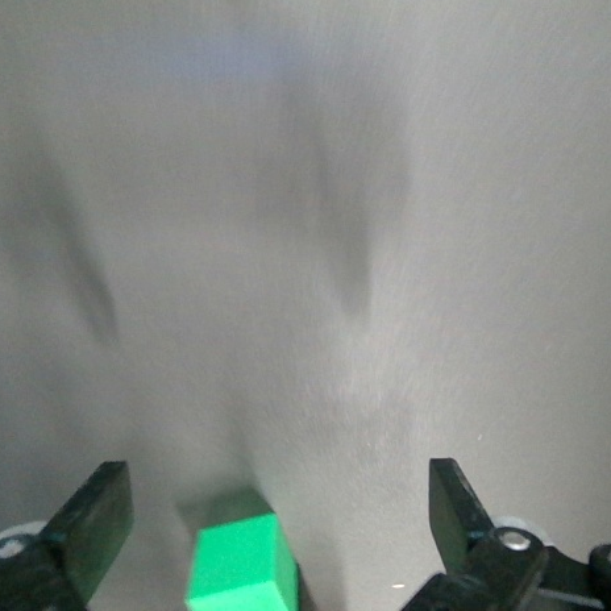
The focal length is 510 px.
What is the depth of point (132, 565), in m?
0.238
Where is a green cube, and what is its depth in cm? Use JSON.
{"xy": [244, 564], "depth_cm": 20.8}
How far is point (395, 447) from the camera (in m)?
0.222
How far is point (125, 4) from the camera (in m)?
0.149
